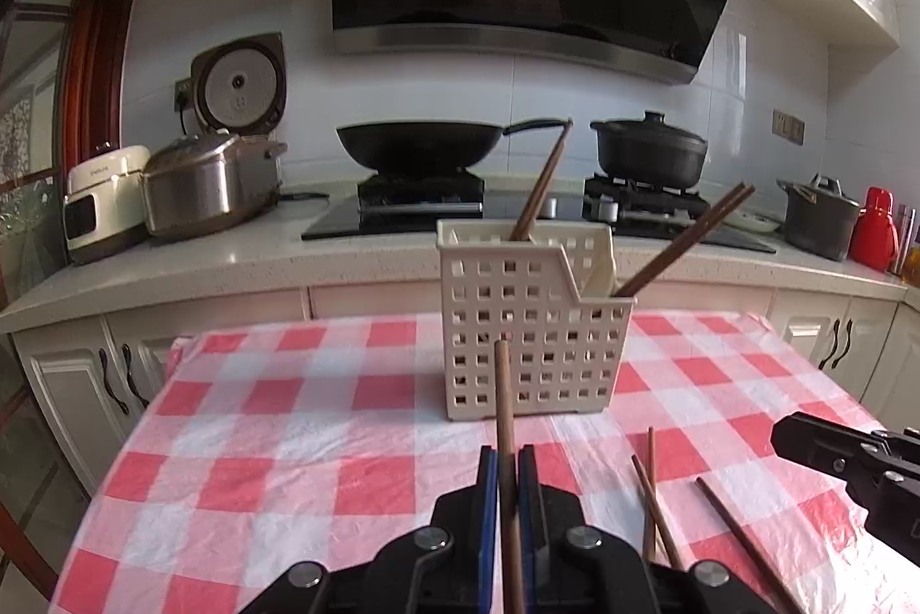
[INFO] breadth of the white perforated basket: 14.1 centimeters.
[INFO] less depth (the brown chopstick located at (739, 193) vs the wok located at (415, 148)): The brown chopstick.
[INFO] est. distance the wok located at (415, 148) to the brown chopstick located at (739, 193): 51.7 centimeters.
[INFO] 3D dist the white perforated basket located at (541, 292) to the black pot located at (650, 152): 55.3 centimeters.
